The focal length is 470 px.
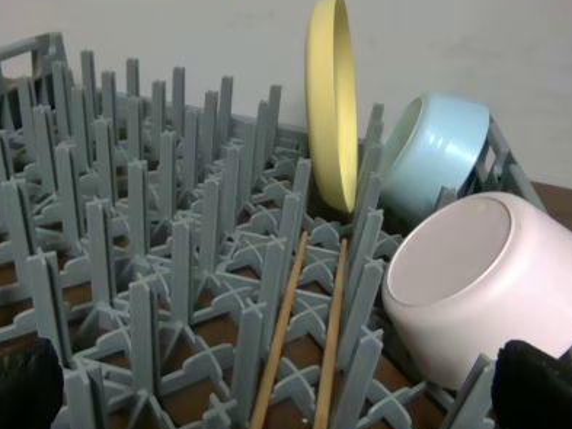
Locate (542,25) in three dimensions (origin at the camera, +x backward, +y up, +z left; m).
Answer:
(-0.507, 0.203, -0.275)

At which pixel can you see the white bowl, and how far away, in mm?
(494, 288), 226 mm

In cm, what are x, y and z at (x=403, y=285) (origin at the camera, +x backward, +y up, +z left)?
(-27.3, -4.1, -6.7)

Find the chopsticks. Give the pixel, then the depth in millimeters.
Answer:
(329, 332), 302 millimeters

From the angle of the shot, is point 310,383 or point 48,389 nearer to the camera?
point 48,389

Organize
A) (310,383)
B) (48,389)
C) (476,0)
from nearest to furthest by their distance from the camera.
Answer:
(48,389)
(310,383)
(476,0)

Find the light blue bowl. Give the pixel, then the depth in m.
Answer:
[435, 157], 0.359 m

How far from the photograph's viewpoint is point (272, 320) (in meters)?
0.285

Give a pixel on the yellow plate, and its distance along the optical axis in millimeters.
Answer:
(329,101), 321 millimeters

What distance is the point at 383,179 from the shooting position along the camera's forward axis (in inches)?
15.21

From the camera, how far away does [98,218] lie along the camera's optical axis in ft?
0.877

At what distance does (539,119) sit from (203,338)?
0.469 metres

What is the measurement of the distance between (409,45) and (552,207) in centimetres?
24.3

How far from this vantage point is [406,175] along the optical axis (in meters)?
0.371

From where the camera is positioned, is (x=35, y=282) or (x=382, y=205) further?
(x=382, y=205)

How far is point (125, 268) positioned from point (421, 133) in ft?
0.792

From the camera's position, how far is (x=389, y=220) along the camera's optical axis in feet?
1.362

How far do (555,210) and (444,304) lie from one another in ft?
1.229

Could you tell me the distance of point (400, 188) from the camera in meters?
0.378

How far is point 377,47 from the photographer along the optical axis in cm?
54.7

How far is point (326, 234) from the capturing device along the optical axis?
400 millimetres
